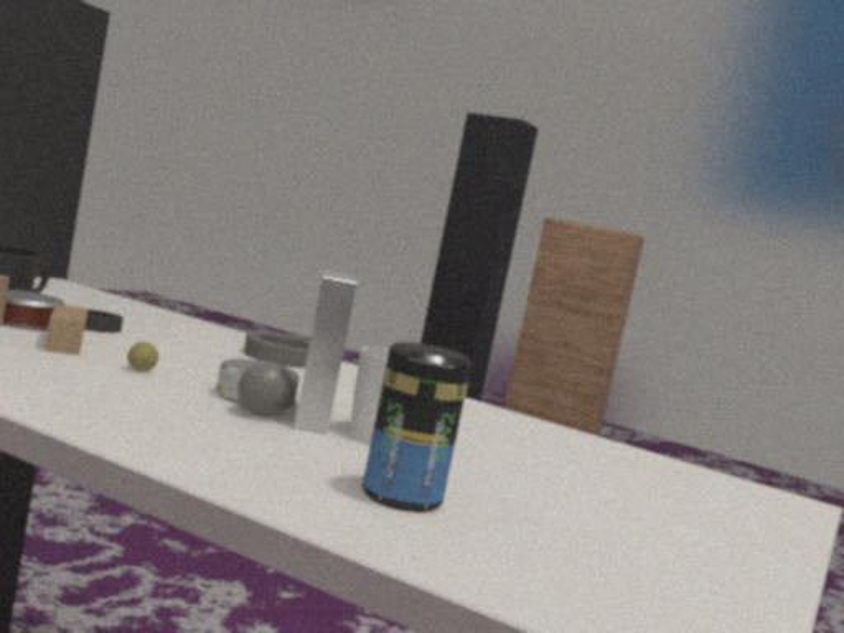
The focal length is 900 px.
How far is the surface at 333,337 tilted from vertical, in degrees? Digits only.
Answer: 0
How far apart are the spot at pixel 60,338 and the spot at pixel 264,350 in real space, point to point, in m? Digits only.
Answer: 0.27
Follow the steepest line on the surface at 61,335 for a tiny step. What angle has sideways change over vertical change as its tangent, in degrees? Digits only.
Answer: 0
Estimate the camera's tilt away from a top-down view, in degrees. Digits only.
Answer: 84
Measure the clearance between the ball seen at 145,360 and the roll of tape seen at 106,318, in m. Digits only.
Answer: 0.19
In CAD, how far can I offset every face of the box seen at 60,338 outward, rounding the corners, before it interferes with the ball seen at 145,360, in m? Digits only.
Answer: 0.06
